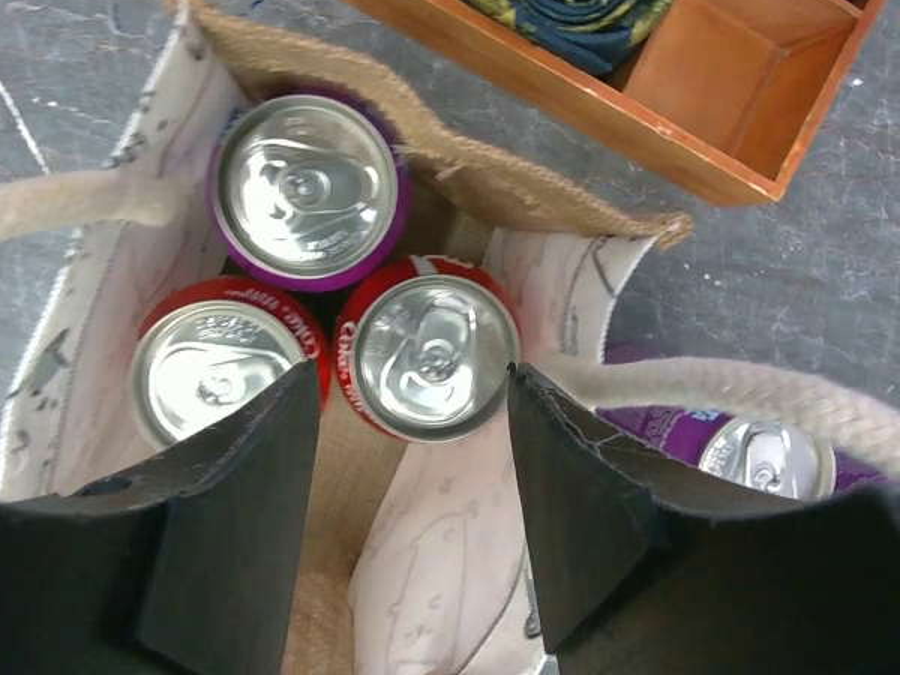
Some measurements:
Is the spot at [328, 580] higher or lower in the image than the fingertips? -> In the image, the spot at [328, 580] appears lower than the fingertips.
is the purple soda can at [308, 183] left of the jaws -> yes
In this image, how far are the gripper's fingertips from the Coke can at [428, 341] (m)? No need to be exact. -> Something like 0.03 metres.
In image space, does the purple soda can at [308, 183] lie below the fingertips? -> No.
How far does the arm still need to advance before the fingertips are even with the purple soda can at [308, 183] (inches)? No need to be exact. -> 2 inches more.
